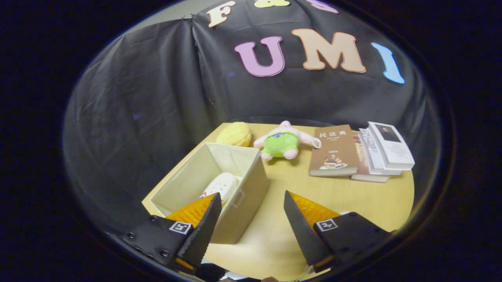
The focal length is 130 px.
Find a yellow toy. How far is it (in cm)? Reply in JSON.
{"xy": [234, 136], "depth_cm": 53.2}
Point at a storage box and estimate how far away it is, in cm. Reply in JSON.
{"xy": [215, 159], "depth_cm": 40.2}
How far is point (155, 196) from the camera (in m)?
0.227
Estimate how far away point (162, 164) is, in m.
0.750
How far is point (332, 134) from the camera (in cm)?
45.8
